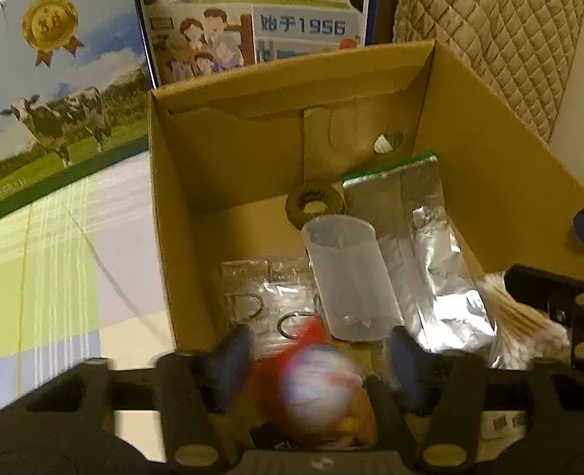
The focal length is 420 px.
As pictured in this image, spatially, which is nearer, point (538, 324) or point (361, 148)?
point (538, 324)

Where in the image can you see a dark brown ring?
(313, 205)

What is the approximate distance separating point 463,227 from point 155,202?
24.7cm

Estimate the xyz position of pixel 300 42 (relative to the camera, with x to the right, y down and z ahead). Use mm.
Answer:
(5, -175, 356)

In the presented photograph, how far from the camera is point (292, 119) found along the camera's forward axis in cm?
30.1

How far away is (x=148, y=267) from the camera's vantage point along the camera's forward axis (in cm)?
32.8

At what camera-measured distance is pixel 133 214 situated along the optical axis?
1.185 ft

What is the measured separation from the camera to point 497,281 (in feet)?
0.843

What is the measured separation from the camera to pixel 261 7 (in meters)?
0.334

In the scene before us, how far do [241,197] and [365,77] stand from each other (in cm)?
14.1

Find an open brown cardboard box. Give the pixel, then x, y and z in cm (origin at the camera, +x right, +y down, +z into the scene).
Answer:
(476, 187), at (13.8, -3.7, 29.5)

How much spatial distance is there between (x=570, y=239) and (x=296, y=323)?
178 mm

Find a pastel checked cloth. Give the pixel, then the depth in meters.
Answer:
(21,279), 0.322 meters

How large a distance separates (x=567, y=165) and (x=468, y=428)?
0.830 m

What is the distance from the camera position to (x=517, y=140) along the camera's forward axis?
233mm

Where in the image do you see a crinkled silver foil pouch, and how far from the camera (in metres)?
(424, 256), 0.262 metres

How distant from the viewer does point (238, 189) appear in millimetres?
344

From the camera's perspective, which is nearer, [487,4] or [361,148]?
[361,148]

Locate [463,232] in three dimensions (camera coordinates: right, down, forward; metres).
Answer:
(0.142, -0.004, 0.333)

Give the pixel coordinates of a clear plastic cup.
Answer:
(350, 279)

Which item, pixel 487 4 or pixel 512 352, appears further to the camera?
pixel 487 4

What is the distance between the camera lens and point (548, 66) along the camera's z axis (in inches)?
22.53
